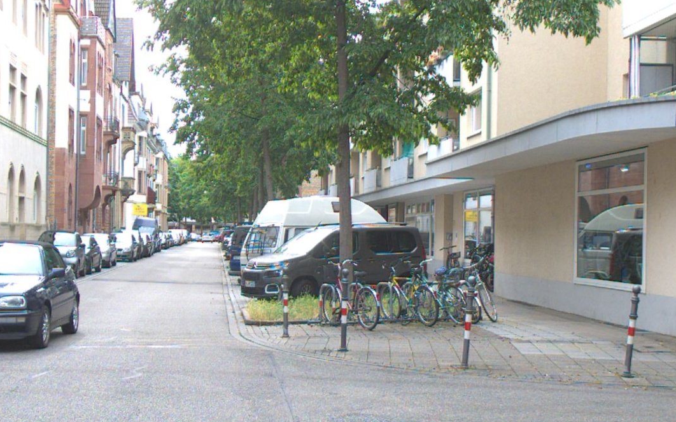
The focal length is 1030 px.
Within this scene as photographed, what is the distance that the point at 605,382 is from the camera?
1140 centimetres

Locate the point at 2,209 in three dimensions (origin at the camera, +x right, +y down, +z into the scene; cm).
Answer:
(-1225, -6, 3685)

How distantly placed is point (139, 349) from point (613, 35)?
72.6 feet

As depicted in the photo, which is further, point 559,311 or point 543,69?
point 543,69

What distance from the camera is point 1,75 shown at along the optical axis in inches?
1441

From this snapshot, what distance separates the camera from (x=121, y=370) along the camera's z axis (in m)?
10.9

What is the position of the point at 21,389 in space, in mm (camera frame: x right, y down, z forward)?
(-2952, 1591, 9408)

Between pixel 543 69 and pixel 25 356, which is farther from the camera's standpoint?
pixel 543 69

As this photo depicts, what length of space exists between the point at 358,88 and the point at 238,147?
30.8 meters

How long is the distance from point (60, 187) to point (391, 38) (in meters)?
34.8

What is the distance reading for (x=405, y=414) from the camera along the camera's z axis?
852cm

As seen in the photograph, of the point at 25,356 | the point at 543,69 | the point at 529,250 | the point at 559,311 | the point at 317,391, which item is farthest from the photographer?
the point at 543,69

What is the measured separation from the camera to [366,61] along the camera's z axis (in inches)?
840

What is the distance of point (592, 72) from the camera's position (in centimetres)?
3163

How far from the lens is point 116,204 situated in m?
79.1

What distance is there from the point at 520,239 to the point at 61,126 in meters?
33.9

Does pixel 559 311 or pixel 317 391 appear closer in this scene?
pixel 317 391

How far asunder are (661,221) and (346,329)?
534cm

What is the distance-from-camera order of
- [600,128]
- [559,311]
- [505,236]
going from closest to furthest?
1. [600,128]
2. [559,311]
3. [505,236]

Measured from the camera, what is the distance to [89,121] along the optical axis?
56.6 m

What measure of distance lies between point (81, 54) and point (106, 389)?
49.8 meters

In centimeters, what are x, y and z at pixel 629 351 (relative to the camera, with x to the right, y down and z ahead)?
(392, 182, 1411)

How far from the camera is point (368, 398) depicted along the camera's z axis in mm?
9352
